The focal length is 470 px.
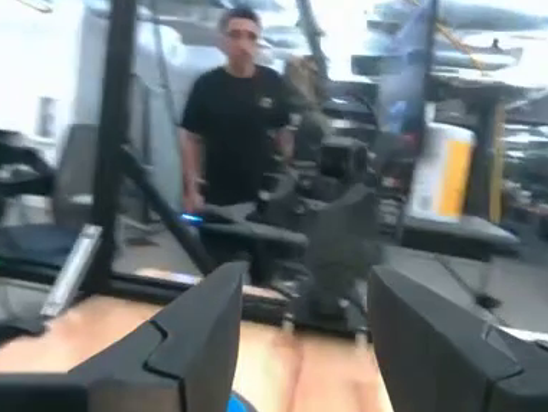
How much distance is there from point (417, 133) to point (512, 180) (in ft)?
12.85

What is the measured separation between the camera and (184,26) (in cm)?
343.1

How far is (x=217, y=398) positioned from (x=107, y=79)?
696 millimetres

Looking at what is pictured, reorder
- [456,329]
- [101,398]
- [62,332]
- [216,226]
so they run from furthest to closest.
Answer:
[216,226]
[62,332]
[456,329]
[101,398]

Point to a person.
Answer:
(239, 104)

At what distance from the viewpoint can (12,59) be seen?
3.69 m

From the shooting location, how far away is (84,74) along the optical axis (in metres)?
3.78

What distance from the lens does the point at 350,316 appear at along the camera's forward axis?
0.70 meters

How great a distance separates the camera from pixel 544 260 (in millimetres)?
4230

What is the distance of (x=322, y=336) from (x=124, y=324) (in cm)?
28.3

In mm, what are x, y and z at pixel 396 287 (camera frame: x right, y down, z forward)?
(24, 16, 92)

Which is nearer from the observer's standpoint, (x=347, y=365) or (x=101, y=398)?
(x=101, y=398)

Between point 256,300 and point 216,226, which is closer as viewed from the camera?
point 256,300

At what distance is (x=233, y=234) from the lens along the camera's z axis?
1143 millimetres

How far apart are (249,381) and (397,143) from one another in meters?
0.74

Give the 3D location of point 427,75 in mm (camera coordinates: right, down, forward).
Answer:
(333, -282, 1005)

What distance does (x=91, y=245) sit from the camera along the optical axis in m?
0.70

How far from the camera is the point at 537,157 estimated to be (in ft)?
14.10
